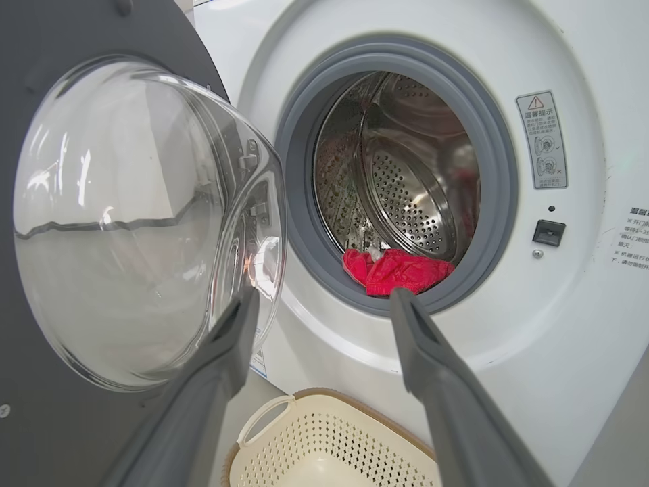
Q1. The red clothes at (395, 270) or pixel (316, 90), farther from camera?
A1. red clothes at (395, 270)

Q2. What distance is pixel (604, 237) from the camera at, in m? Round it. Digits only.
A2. 0.27

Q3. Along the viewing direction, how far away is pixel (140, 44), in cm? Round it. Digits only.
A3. 29

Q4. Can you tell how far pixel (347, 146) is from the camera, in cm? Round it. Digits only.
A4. 81

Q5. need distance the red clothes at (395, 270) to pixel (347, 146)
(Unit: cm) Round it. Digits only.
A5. 42

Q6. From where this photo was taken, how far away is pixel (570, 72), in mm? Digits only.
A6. 269

